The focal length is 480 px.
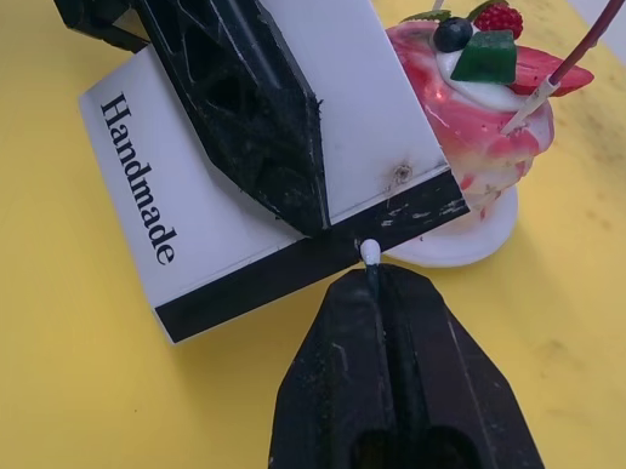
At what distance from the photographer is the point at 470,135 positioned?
0.166 meters

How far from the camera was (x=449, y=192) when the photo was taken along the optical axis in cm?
10.1

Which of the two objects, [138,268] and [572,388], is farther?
[572,388]

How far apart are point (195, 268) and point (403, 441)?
2.86 inches

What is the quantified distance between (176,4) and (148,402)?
4.86 inches

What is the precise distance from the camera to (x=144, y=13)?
11.7cm

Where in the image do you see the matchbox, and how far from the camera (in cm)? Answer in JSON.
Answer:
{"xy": [208, 210], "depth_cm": 11.9}

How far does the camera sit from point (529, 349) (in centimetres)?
21.3

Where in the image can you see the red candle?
(590,35)

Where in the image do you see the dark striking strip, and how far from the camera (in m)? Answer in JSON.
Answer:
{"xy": [311, 272], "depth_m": 0.110}

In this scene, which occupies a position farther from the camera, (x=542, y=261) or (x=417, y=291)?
(x=542, y=261)

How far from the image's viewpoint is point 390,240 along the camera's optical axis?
0.105 m

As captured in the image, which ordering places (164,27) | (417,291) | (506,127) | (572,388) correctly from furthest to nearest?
1. (572,388)
2. (506,127)
3. (164,27)
4. (417,291)

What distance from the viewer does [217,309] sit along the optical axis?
0.387 feet

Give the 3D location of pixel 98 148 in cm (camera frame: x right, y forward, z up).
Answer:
(-6.1, 13.7, 2.5)

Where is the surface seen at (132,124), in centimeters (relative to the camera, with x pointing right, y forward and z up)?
(-5.0, 13.2, 3.1)

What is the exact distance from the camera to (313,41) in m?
0.110

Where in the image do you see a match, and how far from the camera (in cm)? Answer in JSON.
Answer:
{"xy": [370, 253], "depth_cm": 10.1}

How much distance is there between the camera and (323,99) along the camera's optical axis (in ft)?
0.358

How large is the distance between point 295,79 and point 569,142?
28.0 cm
